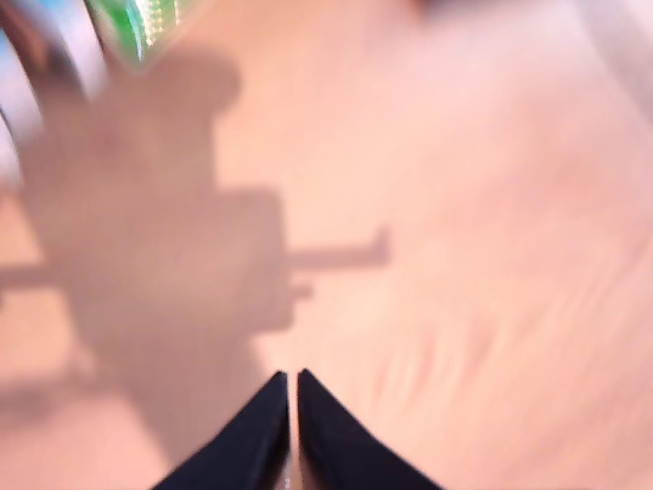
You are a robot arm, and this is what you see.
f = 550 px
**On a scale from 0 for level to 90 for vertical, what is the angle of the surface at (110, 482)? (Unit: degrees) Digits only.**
0

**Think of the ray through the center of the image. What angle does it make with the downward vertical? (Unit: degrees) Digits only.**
12

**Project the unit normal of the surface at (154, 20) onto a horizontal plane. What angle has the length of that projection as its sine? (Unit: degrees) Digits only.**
41

